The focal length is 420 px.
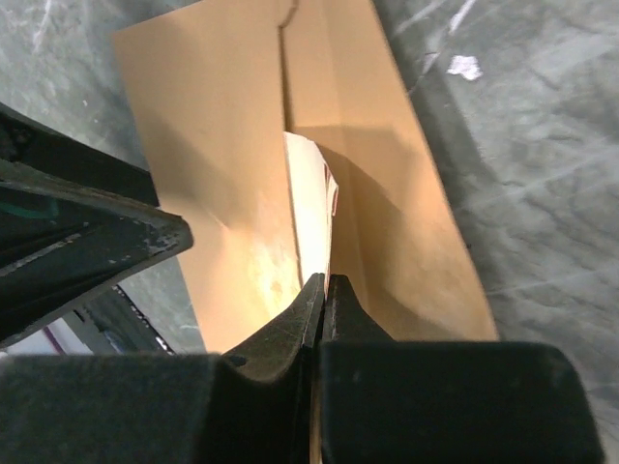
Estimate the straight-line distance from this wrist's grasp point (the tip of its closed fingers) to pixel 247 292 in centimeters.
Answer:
5.9

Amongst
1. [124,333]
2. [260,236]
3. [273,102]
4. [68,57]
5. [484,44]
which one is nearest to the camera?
[484,44]

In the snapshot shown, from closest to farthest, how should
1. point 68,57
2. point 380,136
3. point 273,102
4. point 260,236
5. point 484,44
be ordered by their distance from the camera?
point 484,44, point 380,136, point 273,102, point 260,236, point 68,57

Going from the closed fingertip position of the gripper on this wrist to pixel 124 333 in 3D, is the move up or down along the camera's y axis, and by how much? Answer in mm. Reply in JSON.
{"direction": "down", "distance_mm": 59}

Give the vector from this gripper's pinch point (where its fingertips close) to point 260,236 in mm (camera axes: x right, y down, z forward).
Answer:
(-28, -16, 27)

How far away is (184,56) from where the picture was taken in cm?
16.8

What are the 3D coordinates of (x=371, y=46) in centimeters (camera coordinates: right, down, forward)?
(1.8, -5.3, 11.9)

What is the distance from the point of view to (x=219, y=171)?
17.8 centimetres

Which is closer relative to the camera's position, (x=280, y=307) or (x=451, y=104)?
(x=451, y=104)

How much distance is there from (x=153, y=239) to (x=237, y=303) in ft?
0.167

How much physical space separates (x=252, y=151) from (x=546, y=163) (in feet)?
0.337

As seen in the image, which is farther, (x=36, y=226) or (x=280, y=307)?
(x=280, y=307)

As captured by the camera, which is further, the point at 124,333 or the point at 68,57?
the point at 124,333

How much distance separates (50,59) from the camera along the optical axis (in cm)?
24.3

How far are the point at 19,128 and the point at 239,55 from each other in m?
0.095

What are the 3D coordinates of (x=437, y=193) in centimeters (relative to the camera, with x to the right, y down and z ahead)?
(3.8, -1.1, 12.2)

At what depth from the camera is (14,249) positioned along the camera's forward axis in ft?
0.491

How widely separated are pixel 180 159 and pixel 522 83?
5.56 inches

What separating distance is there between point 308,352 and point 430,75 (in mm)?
81

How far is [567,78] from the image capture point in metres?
0.093

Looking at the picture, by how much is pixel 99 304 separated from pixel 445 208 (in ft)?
0.993

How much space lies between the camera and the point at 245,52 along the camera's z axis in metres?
0.149

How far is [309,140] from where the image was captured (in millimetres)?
141

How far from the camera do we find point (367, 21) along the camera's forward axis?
117mm

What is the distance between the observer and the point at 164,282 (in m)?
0.262

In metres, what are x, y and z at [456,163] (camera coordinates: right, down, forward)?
(0.043, -0.020, 0.118)

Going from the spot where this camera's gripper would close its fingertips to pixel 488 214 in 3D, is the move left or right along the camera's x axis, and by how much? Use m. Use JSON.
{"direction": "right", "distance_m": 0.044}
